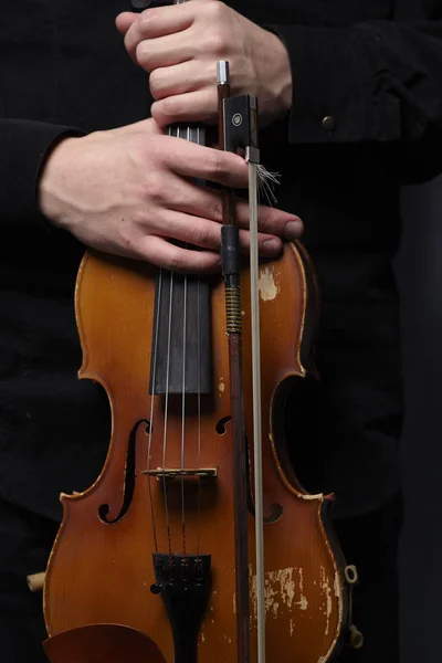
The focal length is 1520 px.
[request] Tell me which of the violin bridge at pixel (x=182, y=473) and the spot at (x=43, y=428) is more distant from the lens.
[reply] The spot at (x=43, y=428).
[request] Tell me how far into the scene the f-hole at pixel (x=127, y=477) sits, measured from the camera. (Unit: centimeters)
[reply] 83.8 cm.
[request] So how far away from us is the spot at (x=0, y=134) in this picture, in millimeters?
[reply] 918 mm.
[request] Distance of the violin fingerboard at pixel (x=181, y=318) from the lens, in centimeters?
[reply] 85.6 cm.
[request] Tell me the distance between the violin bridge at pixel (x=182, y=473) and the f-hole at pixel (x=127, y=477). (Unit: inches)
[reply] 1.3 in.
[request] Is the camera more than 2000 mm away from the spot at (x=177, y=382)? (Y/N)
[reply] N.
